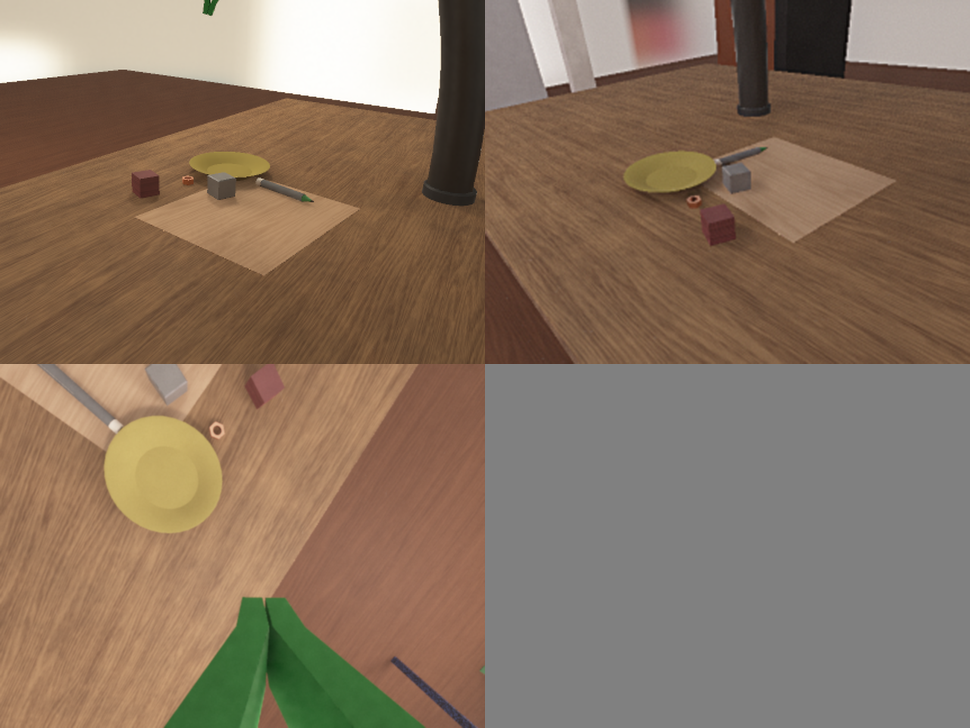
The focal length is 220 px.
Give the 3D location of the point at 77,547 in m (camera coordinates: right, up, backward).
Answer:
(-0.245, -0.003, -0.325)

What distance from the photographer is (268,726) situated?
1499mm

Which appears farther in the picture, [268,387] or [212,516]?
[212,516]

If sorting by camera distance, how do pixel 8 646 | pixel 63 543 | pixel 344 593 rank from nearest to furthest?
pixel 63 543
pixel 8 646
pixel 344 593

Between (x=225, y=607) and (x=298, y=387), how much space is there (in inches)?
15.05

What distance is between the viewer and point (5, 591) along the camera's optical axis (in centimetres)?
32.0

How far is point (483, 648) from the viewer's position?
1.85 meters

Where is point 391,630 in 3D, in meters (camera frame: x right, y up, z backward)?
(1.017, -0.577, -1.496)

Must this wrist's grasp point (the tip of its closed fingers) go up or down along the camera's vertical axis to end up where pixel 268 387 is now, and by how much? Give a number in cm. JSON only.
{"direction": "up", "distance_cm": 23.9}

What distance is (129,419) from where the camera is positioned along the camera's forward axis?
0.958 ft

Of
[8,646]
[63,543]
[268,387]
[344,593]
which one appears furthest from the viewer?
[344,593]

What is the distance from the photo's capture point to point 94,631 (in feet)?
1.22

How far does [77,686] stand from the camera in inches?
15.50

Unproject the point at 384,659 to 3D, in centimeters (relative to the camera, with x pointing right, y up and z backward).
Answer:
(102.4, -82.2, -157.9)

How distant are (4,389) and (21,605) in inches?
11.32

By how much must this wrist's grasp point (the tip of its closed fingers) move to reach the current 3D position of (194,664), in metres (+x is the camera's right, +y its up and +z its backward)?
(-0.105, -0.208, -0.354)

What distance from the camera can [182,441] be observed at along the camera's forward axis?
0.31 metres

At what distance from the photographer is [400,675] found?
1.69 meters

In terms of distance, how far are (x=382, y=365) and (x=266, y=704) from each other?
170.9 centimetres

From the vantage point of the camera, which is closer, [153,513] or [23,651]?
[153,513]

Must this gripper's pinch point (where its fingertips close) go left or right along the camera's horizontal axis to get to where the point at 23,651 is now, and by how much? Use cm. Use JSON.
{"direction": "left", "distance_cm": 36.0}

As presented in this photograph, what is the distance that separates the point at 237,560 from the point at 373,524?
3.553ft

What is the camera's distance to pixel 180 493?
1.086ft

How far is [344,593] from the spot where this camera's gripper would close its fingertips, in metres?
1.37

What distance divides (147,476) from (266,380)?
0.21 m

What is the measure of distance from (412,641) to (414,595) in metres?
0.41
